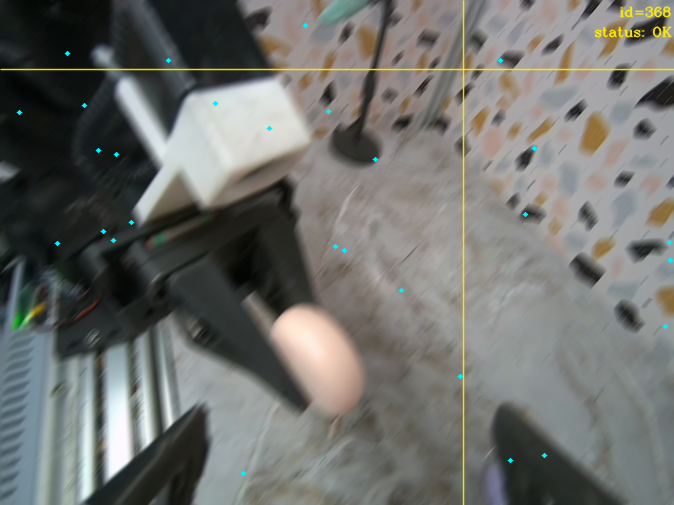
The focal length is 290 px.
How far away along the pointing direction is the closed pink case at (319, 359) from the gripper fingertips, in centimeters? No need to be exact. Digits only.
3

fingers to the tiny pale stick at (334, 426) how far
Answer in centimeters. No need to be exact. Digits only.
26

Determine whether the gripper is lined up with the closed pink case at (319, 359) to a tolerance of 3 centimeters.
yes

